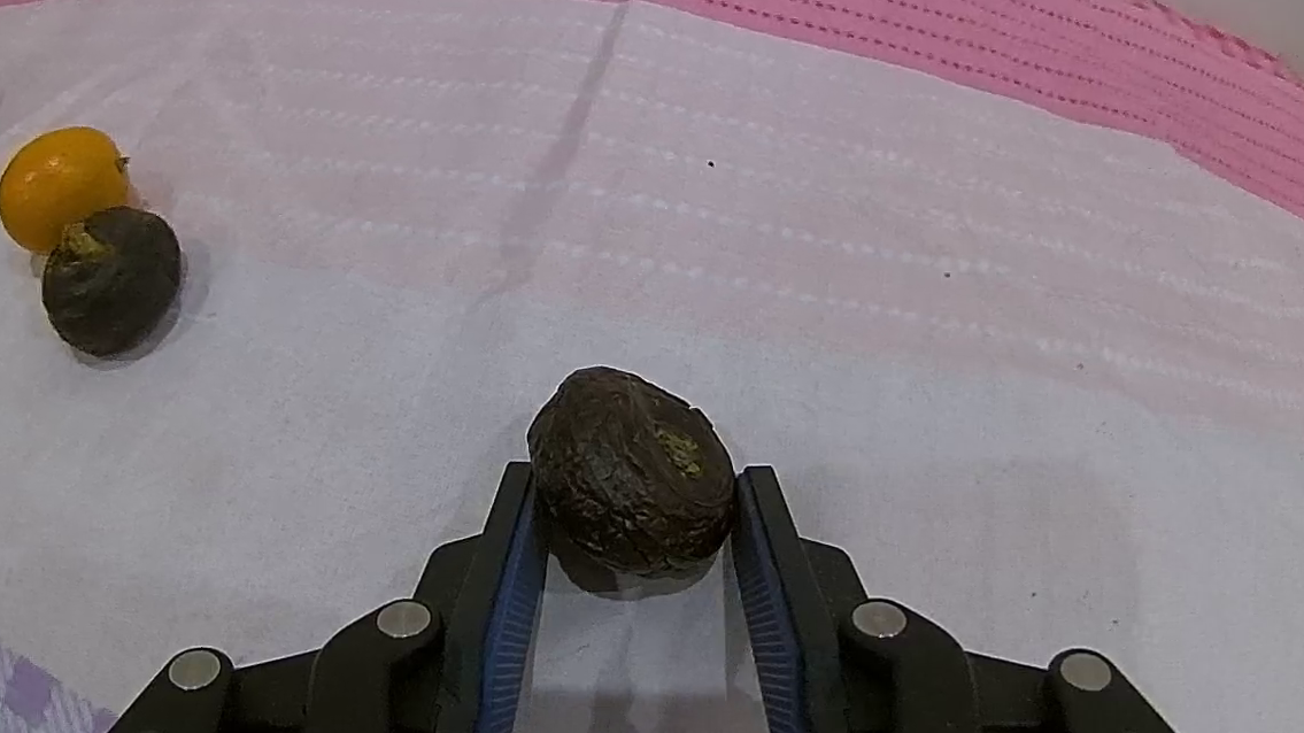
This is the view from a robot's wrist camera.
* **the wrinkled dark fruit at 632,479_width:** 3.3 cm
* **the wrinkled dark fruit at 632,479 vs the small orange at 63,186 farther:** the small orange
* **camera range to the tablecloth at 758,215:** 18.1 cm
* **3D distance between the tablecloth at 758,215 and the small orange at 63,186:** 18.1 cm
